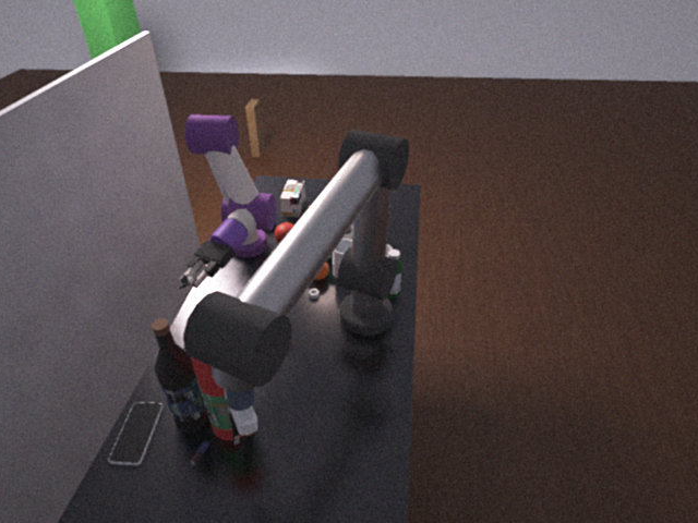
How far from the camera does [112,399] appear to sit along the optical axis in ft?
5.269

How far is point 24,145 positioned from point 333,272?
2.868ft

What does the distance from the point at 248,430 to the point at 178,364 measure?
0.248m

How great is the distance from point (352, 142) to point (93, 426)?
49.28 inches

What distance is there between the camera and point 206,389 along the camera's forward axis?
35.92 inches

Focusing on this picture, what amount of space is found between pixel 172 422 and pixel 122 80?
3.626 feet

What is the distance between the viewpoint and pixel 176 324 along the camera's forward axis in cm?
128.4

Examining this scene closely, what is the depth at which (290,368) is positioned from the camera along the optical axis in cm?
117.0

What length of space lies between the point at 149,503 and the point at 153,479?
4.8cm

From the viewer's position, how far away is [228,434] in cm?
100.3

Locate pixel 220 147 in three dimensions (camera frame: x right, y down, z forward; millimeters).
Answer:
(-315, -279, 1163)

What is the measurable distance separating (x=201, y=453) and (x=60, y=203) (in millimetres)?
797

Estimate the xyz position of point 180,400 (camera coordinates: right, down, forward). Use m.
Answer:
(-0.342, 0.282, 0.956)

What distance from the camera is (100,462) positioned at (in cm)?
97.2

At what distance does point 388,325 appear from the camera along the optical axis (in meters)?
1.271

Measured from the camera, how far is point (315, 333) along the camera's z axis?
1.261 m

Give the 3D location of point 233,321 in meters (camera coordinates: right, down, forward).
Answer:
(-0.158, 0.083, 0.653)

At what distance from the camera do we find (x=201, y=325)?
661 mm
